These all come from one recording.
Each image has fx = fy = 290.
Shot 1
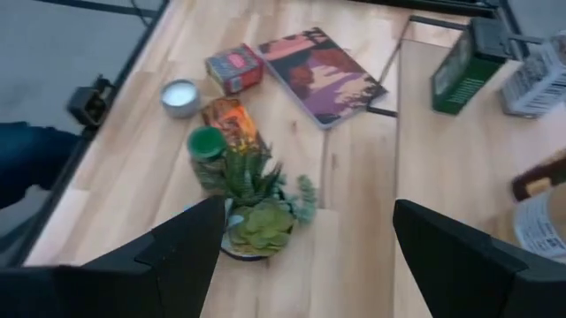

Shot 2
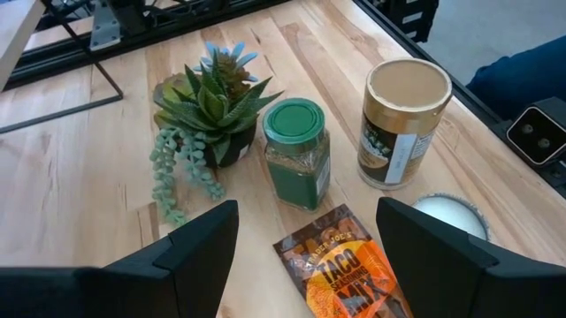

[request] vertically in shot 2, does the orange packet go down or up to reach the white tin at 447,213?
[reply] up
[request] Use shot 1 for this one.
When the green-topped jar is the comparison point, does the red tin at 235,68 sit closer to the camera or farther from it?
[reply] farther
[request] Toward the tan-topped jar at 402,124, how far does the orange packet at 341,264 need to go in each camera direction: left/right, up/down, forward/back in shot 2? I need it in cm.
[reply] 3.6 cm to the right; 11.4 cm up; 4.2 cm back
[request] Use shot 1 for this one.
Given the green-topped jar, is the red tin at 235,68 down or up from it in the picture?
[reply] up
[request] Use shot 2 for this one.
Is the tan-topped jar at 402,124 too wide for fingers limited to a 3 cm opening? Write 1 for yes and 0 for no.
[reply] 1
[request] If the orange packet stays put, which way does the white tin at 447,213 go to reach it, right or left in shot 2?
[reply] left
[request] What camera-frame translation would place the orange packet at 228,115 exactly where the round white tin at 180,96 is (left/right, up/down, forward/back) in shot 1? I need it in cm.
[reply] 8.0 cm to the left; 3.2 cm up; 0.4 cm forward
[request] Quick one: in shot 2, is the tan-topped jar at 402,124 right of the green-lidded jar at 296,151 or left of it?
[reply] right
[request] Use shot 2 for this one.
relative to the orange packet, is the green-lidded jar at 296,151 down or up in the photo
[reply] up
